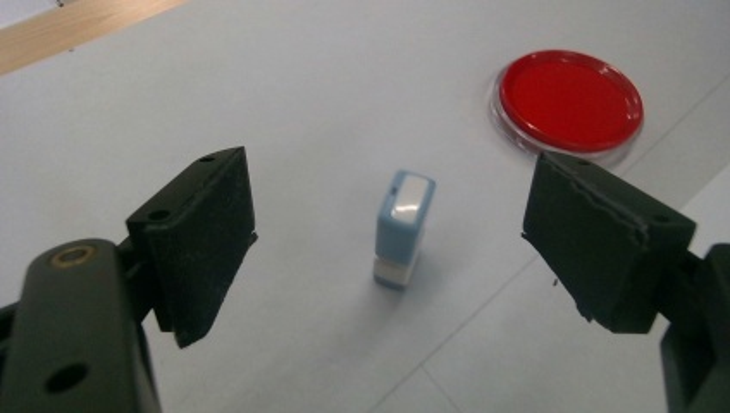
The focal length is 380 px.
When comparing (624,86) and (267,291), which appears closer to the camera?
(267,291)

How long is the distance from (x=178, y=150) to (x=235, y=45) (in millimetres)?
89

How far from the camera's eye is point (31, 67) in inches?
9.42

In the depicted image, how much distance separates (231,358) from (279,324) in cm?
2.3

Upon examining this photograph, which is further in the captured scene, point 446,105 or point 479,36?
point 479,36

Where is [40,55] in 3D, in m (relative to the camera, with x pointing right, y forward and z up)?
(-0.225, 0.258, 0.105)

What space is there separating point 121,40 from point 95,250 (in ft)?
0.821

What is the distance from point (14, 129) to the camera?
0.701ft

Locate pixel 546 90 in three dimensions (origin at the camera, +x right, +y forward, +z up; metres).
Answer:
(0.103, 0.210, 0.066)

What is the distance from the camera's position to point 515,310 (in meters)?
0.162

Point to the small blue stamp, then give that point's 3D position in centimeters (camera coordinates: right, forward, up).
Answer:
[402, 226], at (1.2, 12.0, -0.6)

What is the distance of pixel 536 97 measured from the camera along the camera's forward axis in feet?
0.681

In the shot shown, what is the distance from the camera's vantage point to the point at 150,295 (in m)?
0.073

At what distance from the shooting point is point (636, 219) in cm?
7.1

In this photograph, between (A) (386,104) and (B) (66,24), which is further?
(B) (66,24)

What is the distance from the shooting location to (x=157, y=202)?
7.6 cm

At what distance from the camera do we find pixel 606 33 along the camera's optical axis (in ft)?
0.831
